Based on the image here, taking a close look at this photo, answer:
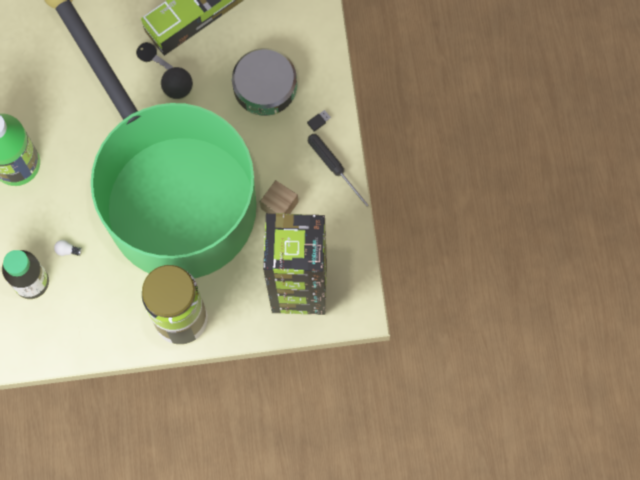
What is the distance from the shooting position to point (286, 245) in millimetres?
1719

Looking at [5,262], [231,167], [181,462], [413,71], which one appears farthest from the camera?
[413,71]

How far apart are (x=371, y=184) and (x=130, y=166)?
786 mm

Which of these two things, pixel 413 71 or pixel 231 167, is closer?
pixel 231 167

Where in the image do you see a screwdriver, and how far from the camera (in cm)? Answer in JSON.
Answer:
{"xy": [330, 160], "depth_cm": 195.7}

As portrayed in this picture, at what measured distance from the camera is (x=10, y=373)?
6.239ft

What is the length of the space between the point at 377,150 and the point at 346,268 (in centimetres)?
79.3

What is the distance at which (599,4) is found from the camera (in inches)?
109.11

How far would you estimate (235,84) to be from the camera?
6.457ft

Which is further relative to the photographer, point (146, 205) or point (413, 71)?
point (413, 71)

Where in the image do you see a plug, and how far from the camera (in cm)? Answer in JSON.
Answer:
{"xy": [318, 120], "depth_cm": 198.1}

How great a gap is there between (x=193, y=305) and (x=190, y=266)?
97 millimetres

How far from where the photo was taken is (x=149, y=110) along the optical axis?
1878mm

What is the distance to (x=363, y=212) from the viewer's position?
1.954 m

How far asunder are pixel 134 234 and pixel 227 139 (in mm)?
173

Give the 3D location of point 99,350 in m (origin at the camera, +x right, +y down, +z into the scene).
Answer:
(-0.278, 0.139, 1.908)

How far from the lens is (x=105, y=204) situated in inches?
76.08

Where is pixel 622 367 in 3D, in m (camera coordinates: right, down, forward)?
(0.516, 0.218, 2.583)

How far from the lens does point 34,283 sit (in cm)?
187.6
